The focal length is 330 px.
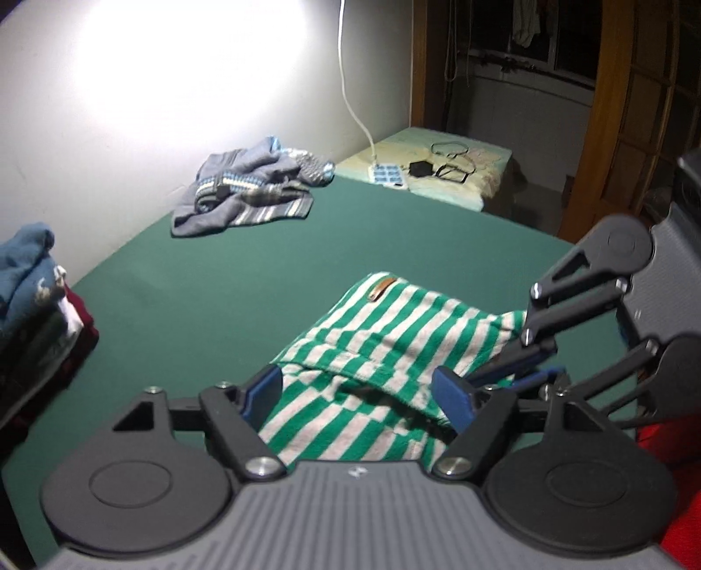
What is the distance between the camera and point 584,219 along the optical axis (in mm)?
1316

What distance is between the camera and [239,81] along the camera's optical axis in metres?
0.583

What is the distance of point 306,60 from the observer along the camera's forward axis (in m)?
0.716

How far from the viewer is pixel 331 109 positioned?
34.86 inches

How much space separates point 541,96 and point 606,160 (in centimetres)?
122.7

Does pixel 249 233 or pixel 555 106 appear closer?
pixel 249 233

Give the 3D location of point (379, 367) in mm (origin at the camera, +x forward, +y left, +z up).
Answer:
(222, -13, -52)

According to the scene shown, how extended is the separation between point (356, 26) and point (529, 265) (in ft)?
3.121

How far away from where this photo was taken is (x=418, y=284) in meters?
0.389

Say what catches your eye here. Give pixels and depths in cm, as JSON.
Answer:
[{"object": "green table", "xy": [219, 285], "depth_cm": 40.0}, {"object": "green-and-white striped garment", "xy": [386, 342], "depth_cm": 24.9}, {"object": "power strip", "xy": [388, 176], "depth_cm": 84.0}]

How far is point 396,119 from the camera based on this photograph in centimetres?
125.3

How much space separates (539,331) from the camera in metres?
0.160

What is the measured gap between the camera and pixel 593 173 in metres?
1.166

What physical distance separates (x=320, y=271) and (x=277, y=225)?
0.471 ft

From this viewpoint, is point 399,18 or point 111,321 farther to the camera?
point 399,18

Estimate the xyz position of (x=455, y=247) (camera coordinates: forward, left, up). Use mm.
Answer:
(443, -133, 63)

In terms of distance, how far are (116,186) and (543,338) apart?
2.139 feet

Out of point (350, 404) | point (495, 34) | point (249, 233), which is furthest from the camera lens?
point (495, 34)
